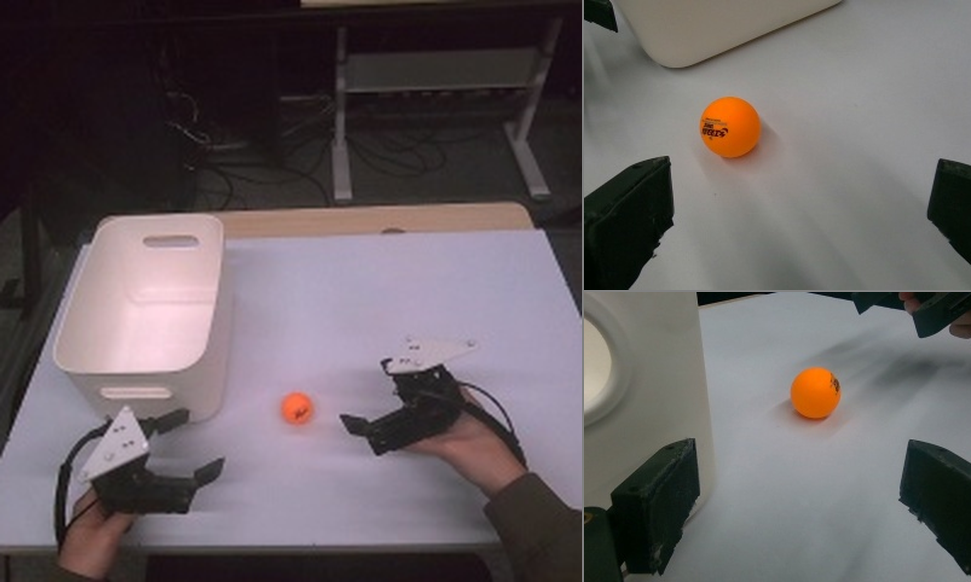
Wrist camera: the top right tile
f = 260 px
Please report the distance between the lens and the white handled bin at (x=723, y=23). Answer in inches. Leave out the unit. 9.3
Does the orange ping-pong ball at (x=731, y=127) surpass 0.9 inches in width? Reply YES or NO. YES.
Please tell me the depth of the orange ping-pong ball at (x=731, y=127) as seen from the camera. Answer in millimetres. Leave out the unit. 158
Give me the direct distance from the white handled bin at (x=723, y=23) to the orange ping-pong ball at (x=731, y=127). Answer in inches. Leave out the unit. 5.1
